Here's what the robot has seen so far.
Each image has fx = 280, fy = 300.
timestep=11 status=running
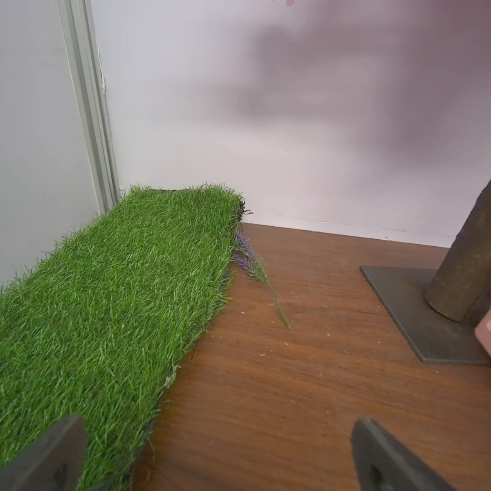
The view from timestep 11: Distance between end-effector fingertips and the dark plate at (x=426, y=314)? 12.3 inches
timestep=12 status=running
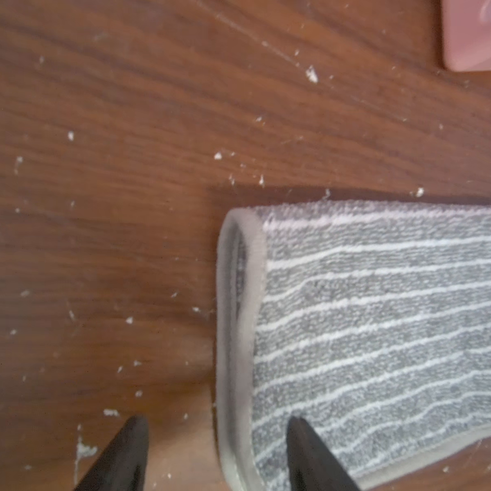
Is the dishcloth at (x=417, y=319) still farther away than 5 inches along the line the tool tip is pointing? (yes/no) no
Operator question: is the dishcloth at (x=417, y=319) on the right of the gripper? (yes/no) yes
